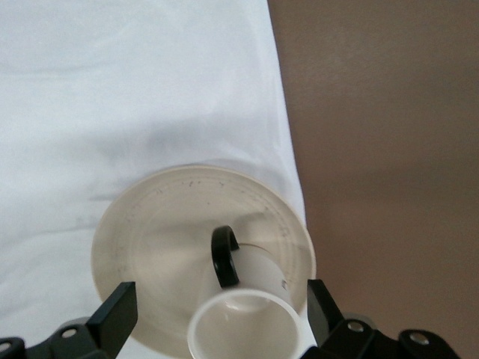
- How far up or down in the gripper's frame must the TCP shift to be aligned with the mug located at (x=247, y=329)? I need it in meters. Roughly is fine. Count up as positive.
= -0.12
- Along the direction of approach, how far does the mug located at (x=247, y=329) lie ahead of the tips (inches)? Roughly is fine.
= 5
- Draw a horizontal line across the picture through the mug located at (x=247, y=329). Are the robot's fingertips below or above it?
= above
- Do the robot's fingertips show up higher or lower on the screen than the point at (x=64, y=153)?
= lower
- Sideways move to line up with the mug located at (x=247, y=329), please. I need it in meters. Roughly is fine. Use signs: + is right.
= +0.02
